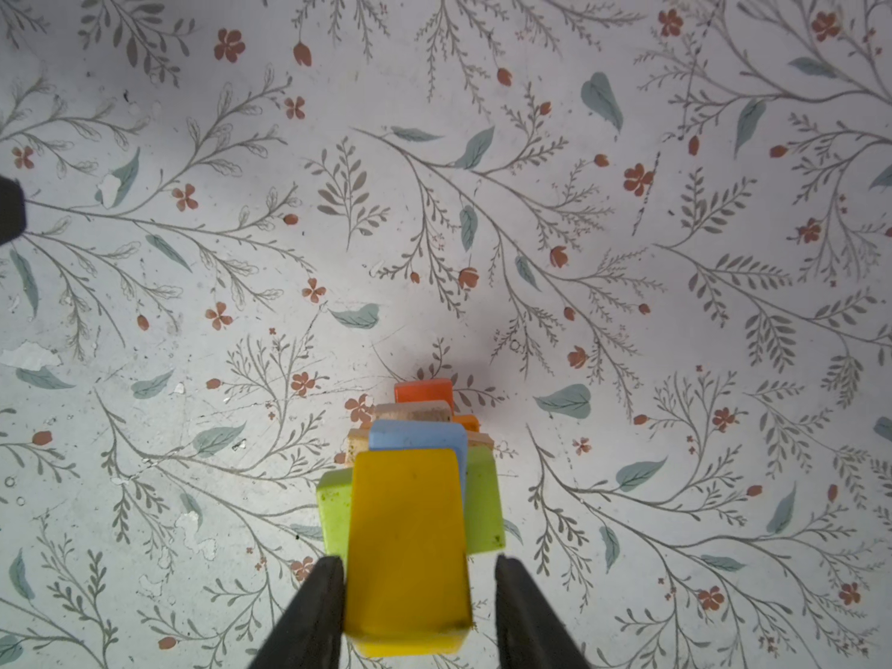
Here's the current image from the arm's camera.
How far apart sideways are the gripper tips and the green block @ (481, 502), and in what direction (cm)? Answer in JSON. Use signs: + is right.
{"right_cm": 2.2}
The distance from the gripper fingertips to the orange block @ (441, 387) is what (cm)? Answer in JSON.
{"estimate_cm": 11.7}
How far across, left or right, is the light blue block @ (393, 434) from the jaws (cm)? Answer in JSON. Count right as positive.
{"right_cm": -0.6}
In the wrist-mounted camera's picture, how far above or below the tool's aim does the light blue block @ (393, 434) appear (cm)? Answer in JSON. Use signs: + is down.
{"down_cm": -1.5}
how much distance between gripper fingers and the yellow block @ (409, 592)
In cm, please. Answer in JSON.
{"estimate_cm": 0.4}
